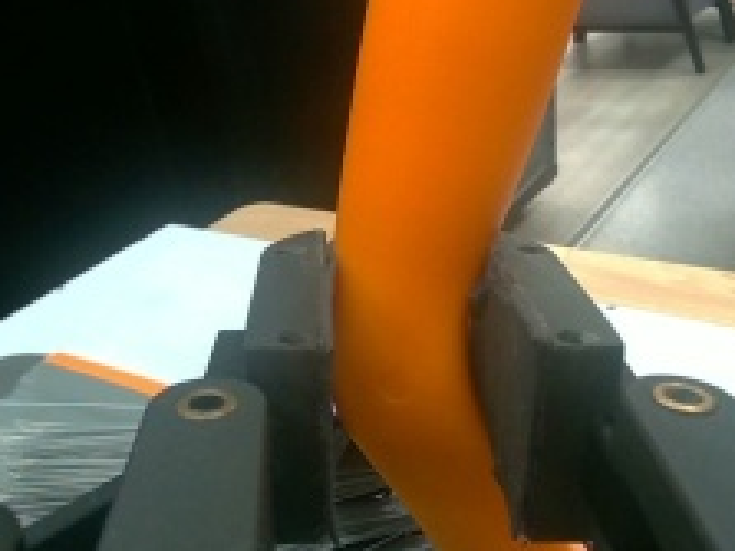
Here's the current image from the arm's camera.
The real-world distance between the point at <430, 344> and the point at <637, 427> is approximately 3.3 cm.
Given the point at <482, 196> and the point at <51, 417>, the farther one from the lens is the point at <51, 417>.
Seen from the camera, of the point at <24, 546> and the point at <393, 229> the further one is the point at <393, 229>.
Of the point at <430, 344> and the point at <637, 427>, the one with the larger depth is the point at <430, 344>.
